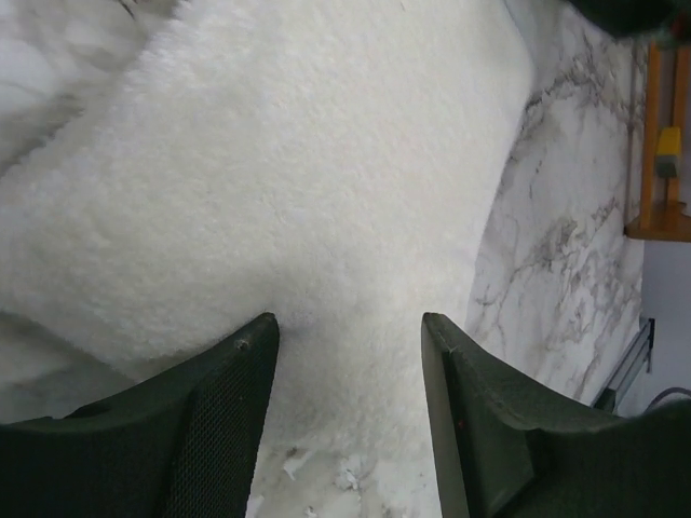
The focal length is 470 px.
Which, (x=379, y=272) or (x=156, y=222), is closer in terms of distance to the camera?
(x=156, y=222)

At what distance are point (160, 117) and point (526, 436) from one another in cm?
11.2

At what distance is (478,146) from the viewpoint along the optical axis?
23.3 cm

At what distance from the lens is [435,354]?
0.118 m

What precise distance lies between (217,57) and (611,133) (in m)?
0.433

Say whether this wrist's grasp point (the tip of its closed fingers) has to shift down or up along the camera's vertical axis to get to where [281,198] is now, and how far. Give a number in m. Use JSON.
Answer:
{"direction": "up", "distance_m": 0.040}

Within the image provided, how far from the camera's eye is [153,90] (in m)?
0.120

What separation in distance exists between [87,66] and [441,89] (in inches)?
5.52

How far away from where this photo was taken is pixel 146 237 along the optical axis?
0.122m

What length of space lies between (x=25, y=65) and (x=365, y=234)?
113mm

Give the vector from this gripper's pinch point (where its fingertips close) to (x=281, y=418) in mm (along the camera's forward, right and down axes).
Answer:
(16, -23, 36)

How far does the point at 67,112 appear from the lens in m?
0.110

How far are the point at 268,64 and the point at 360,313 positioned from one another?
0.095 m

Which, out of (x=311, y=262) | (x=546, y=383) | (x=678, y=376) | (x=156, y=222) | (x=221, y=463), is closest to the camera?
(x=221, y=463)

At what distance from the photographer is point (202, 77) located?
0.128 m

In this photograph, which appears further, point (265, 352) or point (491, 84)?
point (491, 84)

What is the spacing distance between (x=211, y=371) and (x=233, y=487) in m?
0.028

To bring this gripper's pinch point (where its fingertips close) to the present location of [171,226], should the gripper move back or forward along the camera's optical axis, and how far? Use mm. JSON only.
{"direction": "back", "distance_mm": 23}

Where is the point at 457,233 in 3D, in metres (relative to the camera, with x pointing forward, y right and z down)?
(0.229, 0.055, -0.012)

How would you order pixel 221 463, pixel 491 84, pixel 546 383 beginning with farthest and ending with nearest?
1. pixel 546 383
2. pixel 491 84
3. pixel 221 463

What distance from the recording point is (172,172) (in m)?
0.125

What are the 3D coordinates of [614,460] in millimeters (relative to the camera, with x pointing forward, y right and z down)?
(40, 24, 18)

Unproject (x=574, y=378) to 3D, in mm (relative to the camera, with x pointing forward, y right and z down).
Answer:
(433, 219, 114)

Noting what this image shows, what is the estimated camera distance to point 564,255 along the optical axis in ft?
1.223

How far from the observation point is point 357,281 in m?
0.180

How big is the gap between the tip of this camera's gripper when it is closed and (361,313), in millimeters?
36

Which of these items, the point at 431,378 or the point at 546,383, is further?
the point at 546,383
